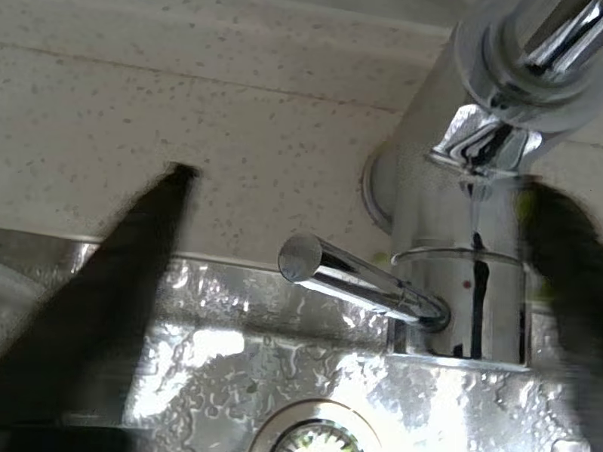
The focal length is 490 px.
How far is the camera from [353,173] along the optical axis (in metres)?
0.230

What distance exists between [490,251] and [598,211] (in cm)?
12.3

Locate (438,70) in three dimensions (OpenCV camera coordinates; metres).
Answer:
(0.041, -0.047, 0.148)

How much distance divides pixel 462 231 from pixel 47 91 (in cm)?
19.4

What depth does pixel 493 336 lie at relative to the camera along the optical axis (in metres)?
0.141

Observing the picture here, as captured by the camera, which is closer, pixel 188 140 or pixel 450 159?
pixel 450 159

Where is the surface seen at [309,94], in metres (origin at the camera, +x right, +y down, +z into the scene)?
(0.004, -0.063, 0.236)

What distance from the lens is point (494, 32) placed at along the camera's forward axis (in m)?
0.129

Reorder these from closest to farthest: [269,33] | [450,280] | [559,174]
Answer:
[450,280]
[269,33]
[559,174]

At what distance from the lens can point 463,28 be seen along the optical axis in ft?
0.443

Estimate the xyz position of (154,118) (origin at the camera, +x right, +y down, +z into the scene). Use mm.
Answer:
(-68, -50, 229)

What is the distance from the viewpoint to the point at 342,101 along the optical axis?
0.238 m

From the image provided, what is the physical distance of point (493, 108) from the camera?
131 millimetres

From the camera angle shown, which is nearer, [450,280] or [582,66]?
[582,66]

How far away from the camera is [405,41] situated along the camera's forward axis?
0.668 ft

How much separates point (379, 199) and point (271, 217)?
0.161 ft

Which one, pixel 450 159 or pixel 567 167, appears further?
pixel 567 167

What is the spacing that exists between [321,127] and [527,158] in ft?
0.355

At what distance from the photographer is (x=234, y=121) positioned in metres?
0.231

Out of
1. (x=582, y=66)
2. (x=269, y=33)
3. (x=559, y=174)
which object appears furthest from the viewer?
(x=559, y=174)

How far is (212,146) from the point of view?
227 mm

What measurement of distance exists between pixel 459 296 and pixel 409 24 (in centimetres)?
11.7

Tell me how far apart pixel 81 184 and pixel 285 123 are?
0.316ft
